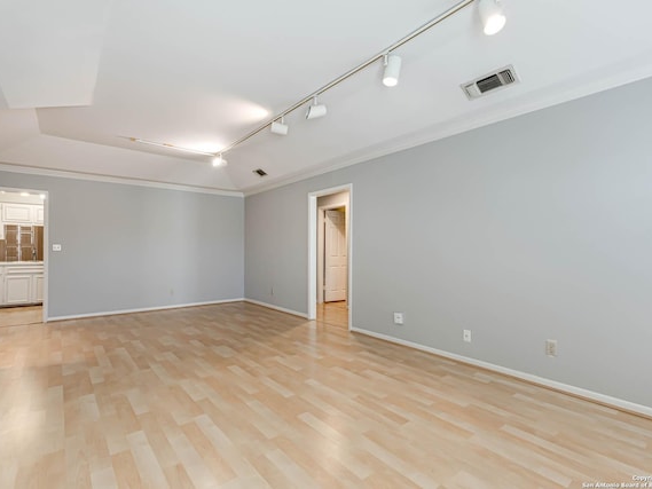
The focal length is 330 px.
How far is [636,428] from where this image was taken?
2.24 metres

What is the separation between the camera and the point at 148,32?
2307 mm

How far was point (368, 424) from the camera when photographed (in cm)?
223

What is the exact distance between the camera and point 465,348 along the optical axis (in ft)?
11.3

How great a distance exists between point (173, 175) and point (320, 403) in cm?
526

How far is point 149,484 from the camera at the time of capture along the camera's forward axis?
1589 mm

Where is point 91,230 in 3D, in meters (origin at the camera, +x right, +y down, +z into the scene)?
(-4.12, -0.24, 5.56)

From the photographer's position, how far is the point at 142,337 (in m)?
4.34

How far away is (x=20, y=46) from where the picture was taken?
7.16 feet

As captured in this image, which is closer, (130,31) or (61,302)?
(130,31)

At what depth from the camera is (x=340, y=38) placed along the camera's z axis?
8.14ft

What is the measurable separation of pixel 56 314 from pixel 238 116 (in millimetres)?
4532

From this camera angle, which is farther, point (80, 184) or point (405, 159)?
point (80, 184)

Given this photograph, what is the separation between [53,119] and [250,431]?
14.5 ft

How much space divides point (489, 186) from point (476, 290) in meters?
1.05

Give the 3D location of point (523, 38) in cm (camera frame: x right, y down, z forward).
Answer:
(142, -149, 241)

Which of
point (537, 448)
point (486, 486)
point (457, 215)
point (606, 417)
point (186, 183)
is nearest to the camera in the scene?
point (486, 486)

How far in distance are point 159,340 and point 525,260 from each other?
430 cm

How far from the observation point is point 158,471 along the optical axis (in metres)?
1.69

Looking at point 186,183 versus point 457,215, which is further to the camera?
point 186,183

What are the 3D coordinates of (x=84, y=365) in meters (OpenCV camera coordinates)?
(-2.48, 1.24, 3.25)

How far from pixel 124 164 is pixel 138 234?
4.37 feet

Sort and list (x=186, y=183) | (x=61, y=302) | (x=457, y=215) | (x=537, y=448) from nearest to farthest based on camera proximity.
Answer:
(x=537, y=448)
(x=457, y=215)
(x=61, y=302)
(x=186, y=183)
